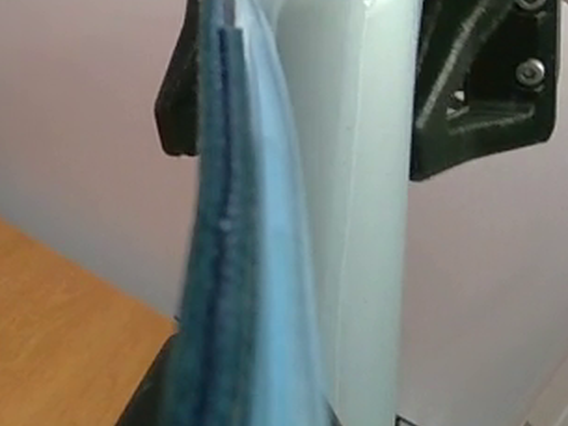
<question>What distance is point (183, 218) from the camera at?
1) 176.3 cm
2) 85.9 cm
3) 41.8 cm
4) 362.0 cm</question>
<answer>2) 85.9 cm</answer>
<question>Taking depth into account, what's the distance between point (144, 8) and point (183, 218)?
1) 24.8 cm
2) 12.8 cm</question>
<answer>1) 24.8 cm</answer>
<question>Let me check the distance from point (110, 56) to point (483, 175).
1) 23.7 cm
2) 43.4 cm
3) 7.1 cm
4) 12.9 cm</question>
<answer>2) 43.4 cm</answer>
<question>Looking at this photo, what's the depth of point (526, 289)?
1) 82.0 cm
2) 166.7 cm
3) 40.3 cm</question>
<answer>1) 82.0 cm</answer>
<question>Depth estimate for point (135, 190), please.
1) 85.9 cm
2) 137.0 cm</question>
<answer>1) 85.9 cm</answer>
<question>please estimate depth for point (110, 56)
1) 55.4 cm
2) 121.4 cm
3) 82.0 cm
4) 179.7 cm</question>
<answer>3) 82.0 cm</answer>
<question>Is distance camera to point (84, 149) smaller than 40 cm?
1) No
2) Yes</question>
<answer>1) No</answer>
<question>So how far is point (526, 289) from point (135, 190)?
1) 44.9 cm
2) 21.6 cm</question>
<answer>1) 44.9 cm</answer>
